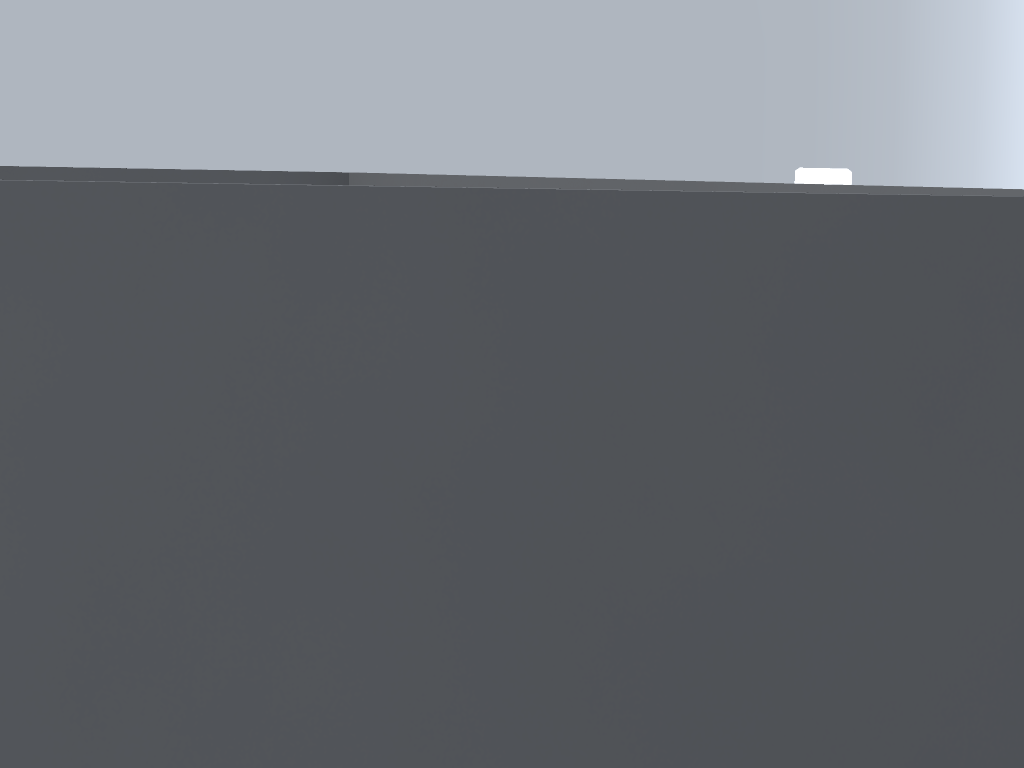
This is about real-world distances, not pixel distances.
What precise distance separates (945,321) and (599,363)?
0.219 feet

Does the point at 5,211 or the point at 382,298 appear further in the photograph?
the point at 382,298

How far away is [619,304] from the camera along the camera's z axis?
48.3cm

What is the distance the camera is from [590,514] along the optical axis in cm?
48.2

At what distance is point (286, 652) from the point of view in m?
0.46

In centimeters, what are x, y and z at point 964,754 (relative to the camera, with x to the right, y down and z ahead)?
(7.4, 6.0, 52.4)

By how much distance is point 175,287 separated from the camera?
1.455ft

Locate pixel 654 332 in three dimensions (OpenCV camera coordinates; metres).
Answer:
(0.022, -0.008, 0.486)

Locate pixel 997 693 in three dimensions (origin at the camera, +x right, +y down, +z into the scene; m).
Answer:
(0.080, 0.051, 0.527)

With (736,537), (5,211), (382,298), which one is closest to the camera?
(5,211)

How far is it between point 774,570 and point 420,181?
0.60m

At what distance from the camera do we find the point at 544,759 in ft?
1.58

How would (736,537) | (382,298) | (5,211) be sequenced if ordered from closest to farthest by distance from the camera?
(5,211) → (382,298) → (736,537)

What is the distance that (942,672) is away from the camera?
521 mm

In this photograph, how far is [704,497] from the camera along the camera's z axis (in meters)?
0.49

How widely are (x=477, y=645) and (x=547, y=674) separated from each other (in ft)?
0.04

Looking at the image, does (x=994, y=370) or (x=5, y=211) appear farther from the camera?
(x=994, y=370)

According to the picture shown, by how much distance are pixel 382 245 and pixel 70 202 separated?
1.92 inches

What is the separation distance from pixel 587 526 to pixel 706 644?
0.097 ft

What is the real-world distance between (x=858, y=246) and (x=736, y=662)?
68mm

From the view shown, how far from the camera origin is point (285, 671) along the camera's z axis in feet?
1.50

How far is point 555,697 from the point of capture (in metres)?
0.48

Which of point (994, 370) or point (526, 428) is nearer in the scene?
point (526, 428)
